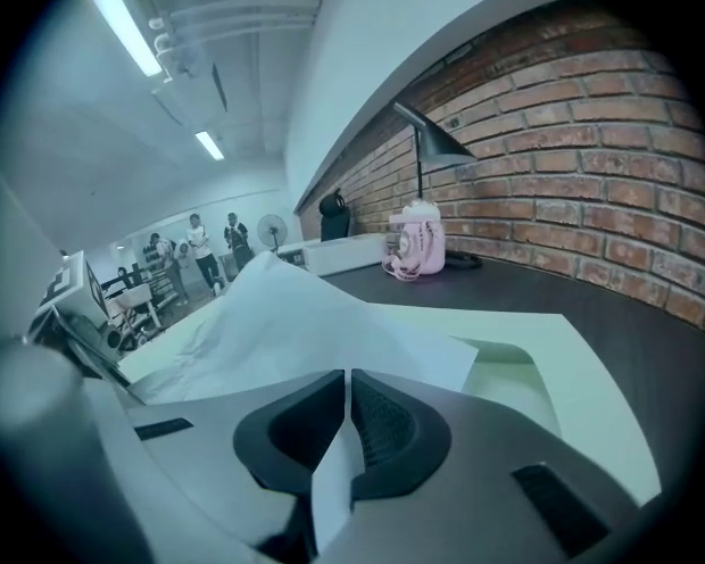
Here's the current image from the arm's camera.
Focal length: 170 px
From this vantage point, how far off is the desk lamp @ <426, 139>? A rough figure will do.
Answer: 0.4 m
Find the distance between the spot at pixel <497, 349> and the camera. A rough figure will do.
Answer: 0.1 m
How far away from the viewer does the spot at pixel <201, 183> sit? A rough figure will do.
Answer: 2.9 m
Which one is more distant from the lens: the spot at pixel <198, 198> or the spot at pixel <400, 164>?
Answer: the spot at pixel <198, 198>
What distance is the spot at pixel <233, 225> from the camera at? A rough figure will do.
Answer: 3.1 m
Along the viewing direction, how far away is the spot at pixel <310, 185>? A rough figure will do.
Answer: 1.9 m
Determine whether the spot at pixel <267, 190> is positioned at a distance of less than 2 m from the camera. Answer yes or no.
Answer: no
